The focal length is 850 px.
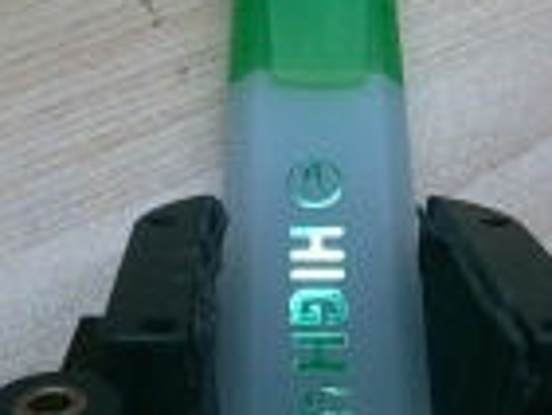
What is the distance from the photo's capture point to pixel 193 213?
9.6 cm

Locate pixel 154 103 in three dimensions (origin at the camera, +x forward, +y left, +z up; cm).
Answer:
(12.9, 1.8, 1.5)

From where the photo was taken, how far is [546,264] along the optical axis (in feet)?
0.276

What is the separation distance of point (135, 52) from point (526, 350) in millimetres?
83

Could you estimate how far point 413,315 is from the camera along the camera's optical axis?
9.2cm

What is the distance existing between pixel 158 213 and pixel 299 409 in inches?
1.09

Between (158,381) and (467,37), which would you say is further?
(467,37)

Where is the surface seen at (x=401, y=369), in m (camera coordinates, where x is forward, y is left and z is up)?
(0.088, -0.013, -0.017)

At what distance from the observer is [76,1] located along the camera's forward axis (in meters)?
0.138

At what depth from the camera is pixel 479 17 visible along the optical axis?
0.454ft

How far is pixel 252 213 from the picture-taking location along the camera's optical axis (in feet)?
0.319

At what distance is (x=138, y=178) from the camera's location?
0.122m

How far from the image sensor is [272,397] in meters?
0.085

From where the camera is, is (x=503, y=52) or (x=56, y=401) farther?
(x=503, y=52)

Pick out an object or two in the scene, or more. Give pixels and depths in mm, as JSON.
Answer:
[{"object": "green highlighter", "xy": [326, 354], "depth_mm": 88}]

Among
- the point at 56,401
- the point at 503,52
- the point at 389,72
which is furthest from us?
the point at 503,52

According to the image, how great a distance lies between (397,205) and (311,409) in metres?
0.027

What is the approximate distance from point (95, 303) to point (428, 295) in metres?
0.046
